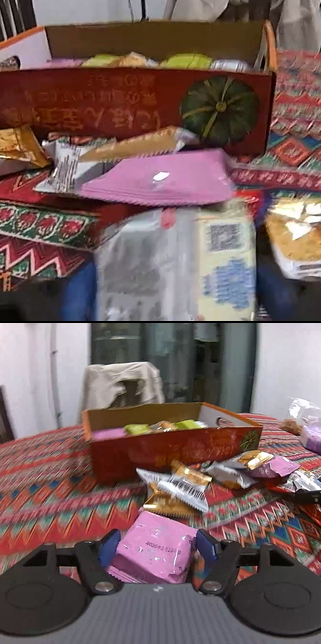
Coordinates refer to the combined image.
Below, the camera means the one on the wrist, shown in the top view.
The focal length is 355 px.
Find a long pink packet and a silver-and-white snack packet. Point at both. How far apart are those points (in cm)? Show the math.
Long pink packet: pixel (162, 182), depth ≈ 17.2 cm
Silver-and-white snack packet: pixel (181, 282), depth ≈ 13.1 cm
Difference across the image ≈ 3.9 cm
Depth difference = 17.2 − 13.1 = 4.1 cm
Total distance = √(difference across the image² + depth difference²) = √(3.9² + 4.1²) = 5.7 cm
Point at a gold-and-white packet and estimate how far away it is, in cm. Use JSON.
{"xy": [314, 239], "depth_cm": 16.9}
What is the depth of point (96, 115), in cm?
27.7
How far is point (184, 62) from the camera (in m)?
0.371
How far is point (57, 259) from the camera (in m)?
0.185
